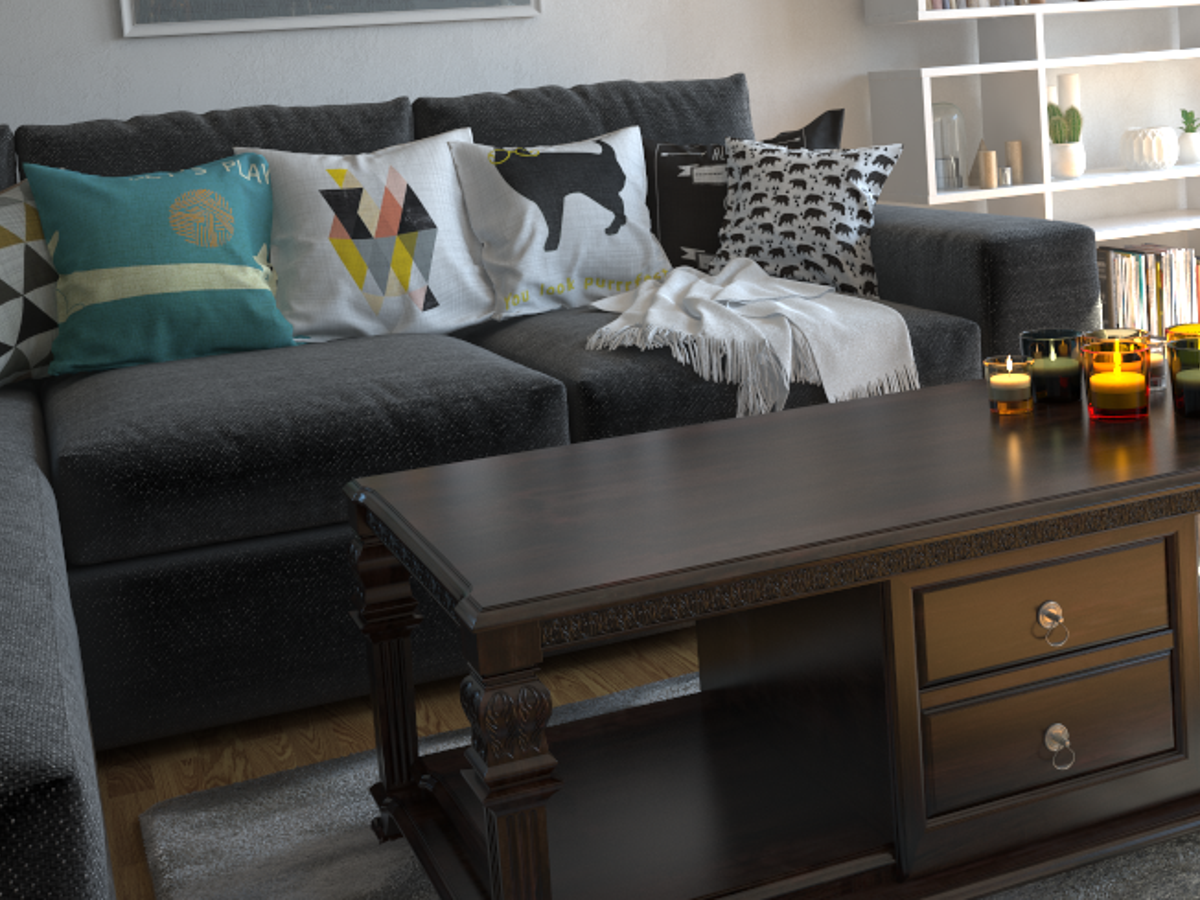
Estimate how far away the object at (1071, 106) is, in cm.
389.1
